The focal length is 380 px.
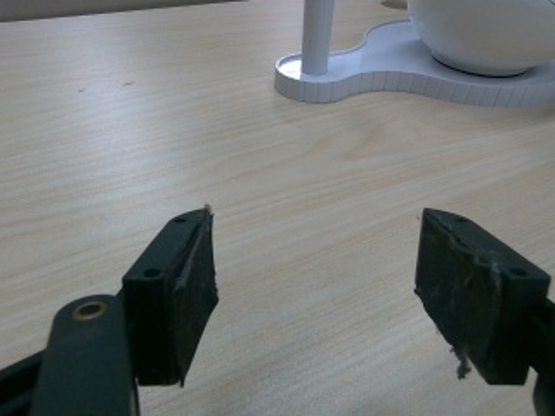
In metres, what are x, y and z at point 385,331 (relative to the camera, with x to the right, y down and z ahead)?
(0.039, 0.044, 0.133)

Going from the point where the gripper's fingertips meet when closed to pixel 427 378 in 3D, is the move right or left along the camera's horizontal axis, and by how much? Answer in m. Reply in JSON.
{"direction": "right", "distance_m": 0.037}

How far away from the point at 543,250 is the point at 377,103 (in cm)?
14.8

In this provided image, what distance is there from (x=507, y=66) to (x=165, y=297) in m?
0.290

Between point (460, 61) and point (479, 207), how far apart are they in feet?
0.459

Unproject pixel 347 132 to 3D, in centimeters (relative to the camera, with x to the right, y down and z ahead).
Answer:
(4.5, -4.8, 23.7)

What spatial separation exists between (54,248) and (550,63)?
1.234 feet

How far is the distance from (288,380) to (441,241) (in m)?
0.066

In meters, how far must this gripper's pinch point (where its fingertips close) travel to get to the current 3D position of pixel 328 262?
0.046

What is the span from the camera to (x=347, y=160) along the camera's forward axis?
0.701 ft

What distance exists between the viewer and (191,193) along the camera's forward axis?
7.39 inches

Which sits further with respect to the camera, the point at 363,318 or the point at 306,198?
the point at 306,198

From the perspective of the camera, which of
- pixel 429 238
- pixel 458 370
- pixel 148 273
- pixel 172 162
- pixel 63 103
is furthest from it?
pixel 63 103

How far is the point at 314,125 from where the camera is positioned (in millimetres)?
242

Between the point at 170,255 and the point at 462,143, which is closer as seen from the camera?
the point at 170,255

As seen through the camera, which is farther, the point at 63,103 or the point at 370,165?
the point at 63,103

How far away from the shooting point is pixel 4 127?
0.229 metres

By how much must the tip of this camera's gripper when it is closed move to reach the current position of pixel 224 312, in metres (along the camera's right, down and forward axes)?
(-0.031, 0.031, 0.024)

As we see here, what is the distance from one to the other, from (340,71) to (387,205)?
0.437ft

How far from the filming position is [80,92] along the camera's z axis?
268mm

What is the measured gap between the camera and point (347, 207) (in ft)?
0.600

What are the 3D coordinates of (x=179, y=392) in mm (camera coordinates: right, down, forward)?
(-30, 57, 116)

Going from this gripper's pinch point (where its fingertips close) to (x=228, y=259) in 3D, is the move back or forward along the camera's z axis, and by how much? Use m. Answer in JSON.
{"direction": "forward", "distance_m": 0.043}

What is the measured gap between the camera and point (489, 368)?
71 mm

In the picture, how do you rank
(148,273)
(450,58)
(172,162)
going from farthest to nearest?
1. (450,58)
2. (172,162)
3. (148,273)

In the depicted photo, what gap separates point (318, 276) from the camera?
0.495 feet

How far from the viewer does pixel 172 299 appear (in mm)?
70
